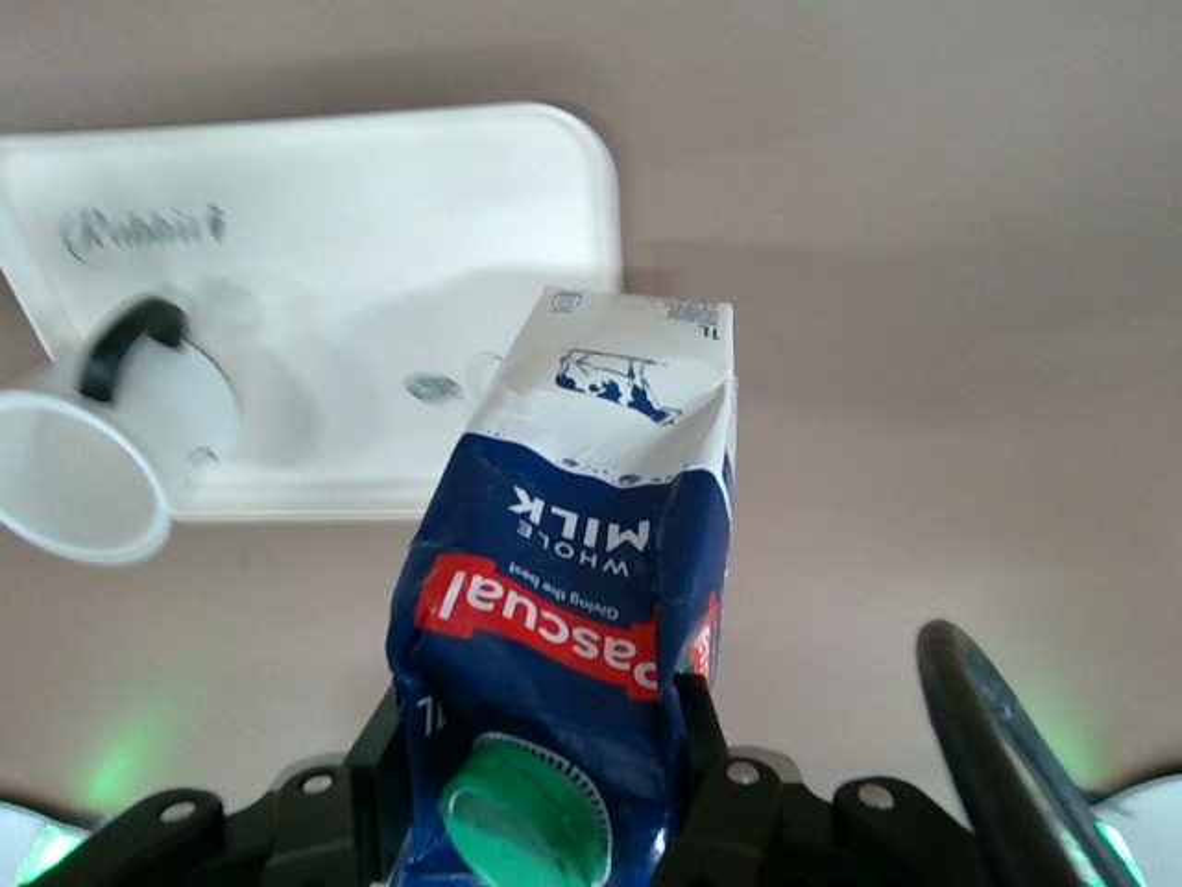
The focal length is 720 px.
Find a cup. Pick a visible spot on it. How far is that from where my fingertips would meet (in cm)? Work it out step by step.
Where the fingertips would meet: pixel (548, 706), depth ≈ 16.4 cm
Cup: pixel (76, 499), depth ≈ 33.8 cm
Forward = object depth − fingertip depth = 33.8 − 16.4 = 17.4 cm
Right of the fingertips ≈ -23.7 cm
Down from the fingertips ≈ -3.4 cm
Total distance = √(forward² + right² + down²) = √(17.4² + (-23.7)² + (-3.4)²) = 29.6 cm
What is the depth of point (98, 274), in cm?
35.1
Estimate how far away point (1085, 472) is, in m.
0.391
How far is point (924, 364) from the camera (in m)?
0.361
